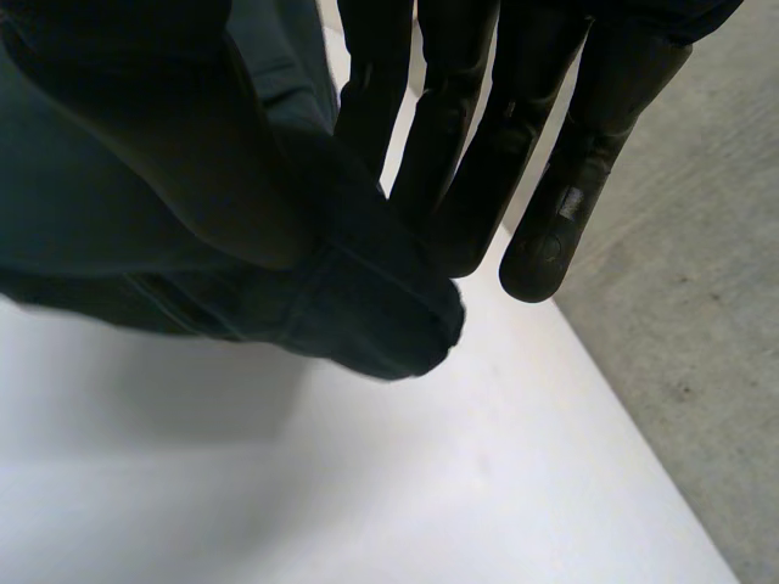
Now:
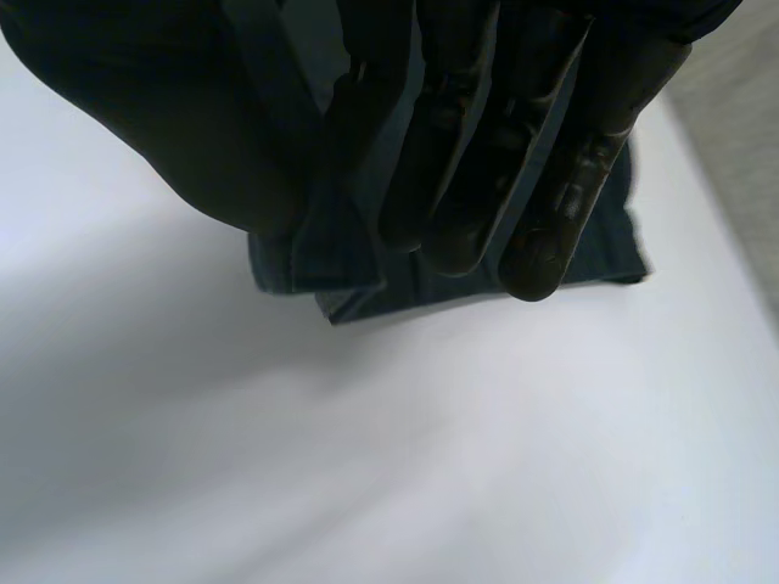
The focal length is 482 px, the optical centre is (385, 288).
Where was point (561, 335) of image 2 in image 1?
[455, 551]
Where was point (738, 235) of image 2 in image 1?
[639, 418]
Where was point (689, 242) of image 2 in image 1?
[591, 430]
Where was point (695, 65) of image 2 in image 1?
[570, 269]
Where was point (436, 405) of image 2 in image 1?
out of view
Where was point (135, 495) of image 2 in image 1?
out of view
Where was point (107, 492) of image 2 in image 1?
out of view
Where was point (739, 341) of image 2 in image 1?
[659, 533]
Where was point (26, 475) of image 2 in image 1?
out of view
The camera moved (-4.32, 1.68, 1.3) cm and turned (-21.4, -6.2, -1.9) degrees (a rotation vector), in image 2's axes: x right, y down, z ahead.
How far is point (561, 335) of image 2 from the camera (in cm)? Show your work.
In image 1: (455, 551)
Lens distortion: small
With the camera's turn undone = (455, 551) rotated by (21.4, 6.2, 1.9) degrees = (493, 354)
Shift in x = 493 - 561 = -68 px
Pixels from centre = 493 - 385 = 108 px
Depth = (focal length * move right - pixels from centre * move ahead) / shift = (482 * (-4.32) - 108 * 1.3) / (-68) = (-2082.24 - 140.4) / (-68) = -2222.64 / (-68) = 32.7 cm
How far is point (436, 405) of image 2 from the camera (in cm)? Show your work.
In image 1: out of view, so can't triangulate
Estimated depth ≈ 24.8 cm
